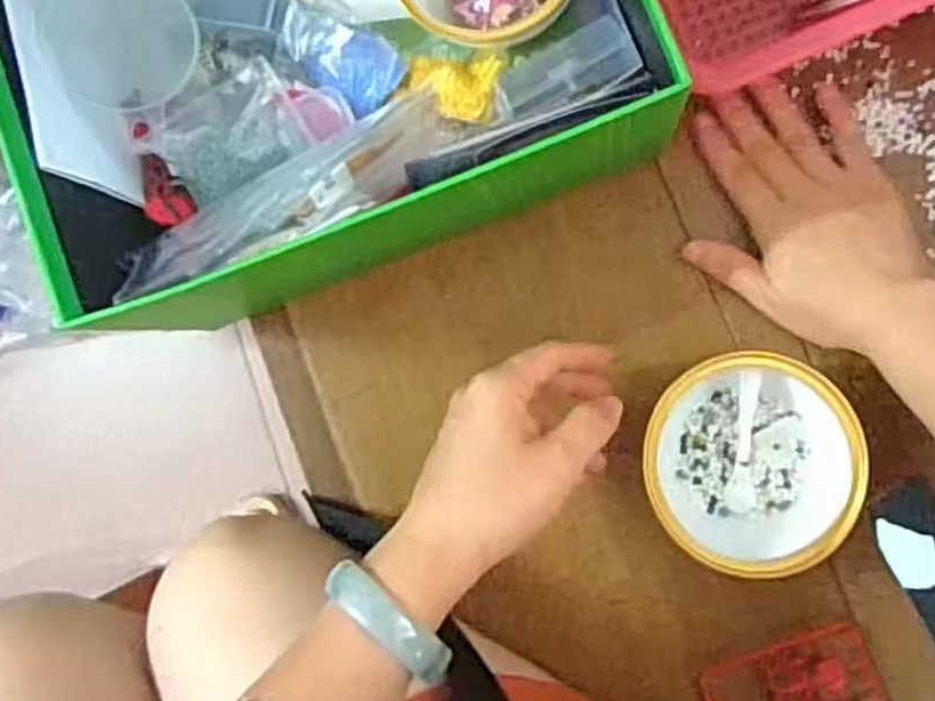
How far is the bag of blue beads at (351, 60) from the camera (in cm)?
43.7
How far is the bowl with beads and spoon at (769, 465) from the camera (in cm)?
41.7
